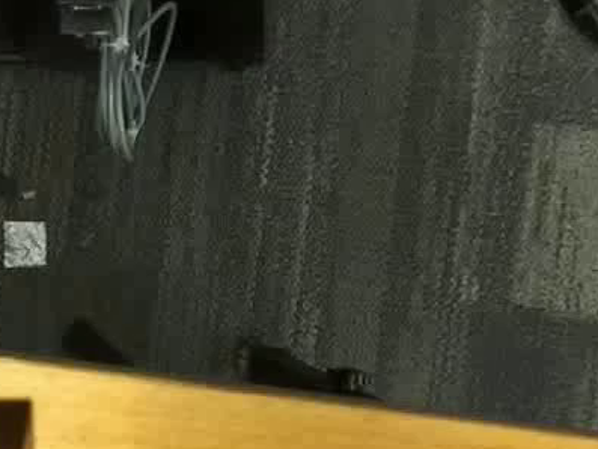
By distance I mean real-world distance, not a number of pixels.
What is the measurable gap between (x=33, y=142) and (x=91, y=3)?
81.7 centimetres

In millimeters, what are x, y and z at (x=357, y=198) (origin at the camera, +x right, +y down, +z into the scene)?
(64, -29, 1298)

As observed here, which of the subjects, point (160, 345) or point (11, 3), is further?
point (160, 345)

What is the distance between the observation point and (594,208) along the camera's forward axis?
1342 mm

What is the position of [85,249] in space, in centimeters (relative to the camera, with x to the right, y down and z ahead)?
(-24.6, 2.8, 125.4)

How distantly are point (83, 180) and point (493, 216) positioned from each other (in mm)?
472

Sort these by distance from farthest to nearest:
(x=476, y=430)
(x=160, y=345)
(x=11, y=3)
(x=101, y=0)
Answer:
(x=160, y=345)
(x=11, y=3)
(x=101, y=0)
(x=476, y=430)

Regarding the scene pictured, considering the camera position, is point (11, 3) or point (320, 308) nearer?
point (11, 3)

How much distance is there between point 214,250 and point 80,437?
36.02 inches

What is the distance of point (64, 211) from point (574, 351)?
0.620 metres

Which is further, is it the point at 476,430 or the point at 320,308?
the point at 320,308

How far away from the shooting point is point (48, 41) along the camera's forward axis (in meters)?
1.137

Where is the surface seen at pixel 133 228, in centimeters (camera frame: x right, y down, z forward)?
(-19.0, 0.4, 125.9)

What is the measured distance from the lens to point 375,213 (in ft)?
4.274

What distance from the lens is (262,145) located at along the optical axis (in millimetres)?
1274

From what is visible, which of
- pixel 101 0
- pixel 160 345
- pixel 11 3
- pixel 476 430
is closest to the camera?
pixel 476 430

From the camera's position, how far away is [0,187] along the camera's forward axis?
4.031 ft

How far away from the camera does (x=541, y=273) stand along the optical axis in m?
1.341

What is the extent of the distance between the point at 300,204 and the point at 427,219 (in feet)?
0.482

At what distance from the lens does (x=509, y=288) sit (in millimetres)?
1338

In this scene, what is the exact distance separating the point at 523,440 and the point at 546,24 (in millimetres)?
997

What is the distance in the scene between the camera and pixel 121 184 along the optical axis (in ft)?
4.106

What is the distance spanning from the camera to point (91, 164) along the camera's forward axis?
124.3 cm
